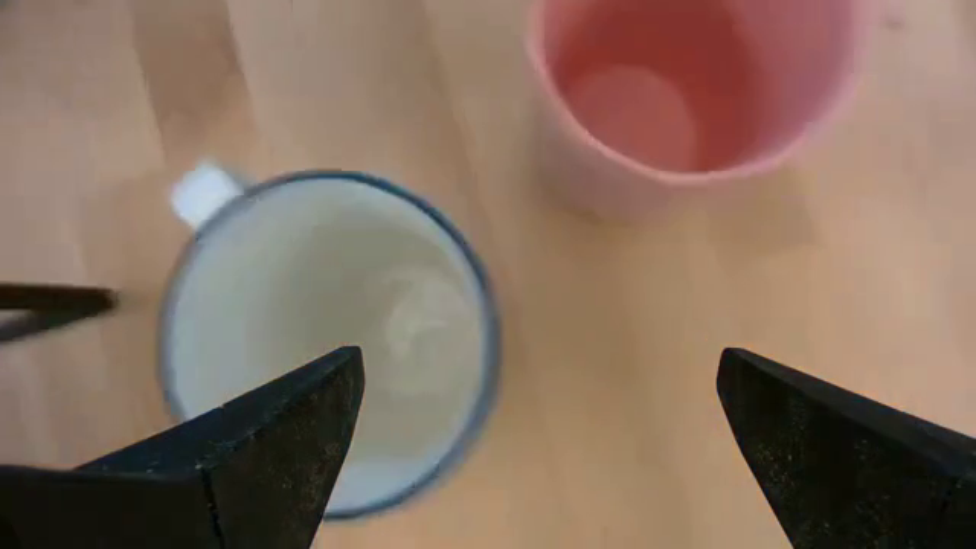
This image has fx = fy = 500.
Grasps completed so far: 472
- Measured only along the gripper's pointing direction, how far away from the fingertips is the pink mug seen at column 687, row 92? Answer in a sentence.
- The approach depth from the fingertips to the pink mug seen at column 687, row 92 is about 0.137 m.
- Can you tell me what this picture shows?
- Two black gripper fingers are above a light wooden surface with a white, dark-rimmed mug and a pink cup on it.
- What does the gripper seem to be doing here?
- It seems to be reaching down to pick up or move a cup.
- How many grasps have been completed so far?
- 472 grasps
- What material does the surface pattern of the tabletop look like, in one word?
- Wood
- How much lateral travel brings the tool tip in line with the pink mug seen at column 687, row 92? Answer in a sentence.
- The arm's lateral step to align the jaws with the pink mug seen at column 687, row 92 is 0.076 m to the right.
